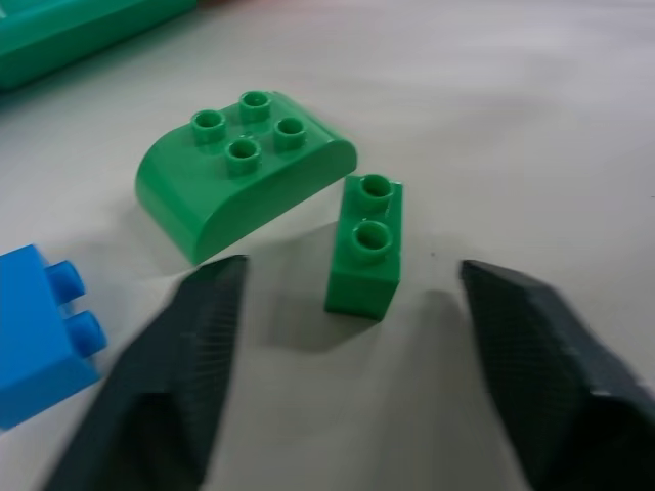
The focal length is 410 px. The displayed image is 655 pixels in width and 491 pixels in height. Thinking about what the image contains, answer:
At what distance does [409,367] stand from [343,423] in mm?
20

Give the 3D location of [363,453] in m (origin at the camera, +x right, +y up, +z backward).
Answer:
(0.007, -0.042, -0.081)

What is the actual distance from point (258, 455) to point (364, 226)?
2.10 inches

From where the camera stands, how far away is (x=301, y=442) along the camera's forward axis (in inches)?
3.21

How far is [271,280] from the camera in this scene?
10.8 centimetres

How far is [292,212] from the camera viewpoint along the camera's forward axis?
0.124 m

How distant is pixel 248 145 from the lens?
11.1 centimetres

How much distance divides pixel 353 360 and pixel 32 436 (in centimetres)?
6.8

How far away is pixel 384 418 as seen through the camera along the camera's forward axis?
3.37 inches

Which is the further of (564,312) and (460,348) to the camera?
(460,348)

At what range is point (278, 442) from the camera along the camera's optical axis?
8.1 centimetres

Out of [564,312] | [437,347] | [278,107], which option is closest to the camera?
[564,312]

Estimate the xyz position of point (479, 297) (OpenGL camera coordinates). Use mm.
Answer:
(37, -12, -98)

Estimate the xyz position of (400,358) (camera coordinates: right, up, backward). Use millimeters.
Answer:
(17, -26, -95)

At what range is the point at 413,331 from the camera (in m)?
0.099

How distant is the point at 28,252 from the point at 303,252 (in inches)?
2.65

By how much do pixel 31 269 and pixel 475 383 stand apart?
0.104m

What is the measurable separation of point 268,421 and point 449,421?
0.038m

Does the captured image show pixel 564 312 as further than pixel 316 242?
No

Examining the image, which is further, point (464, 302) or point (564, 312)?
point (464, 302)

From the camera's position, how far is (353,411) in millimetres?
86

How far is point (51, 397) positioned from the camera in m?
0.082

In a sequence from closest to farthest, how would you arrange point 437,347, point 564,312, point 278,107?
point 564,312
point 437,347
point 278,107
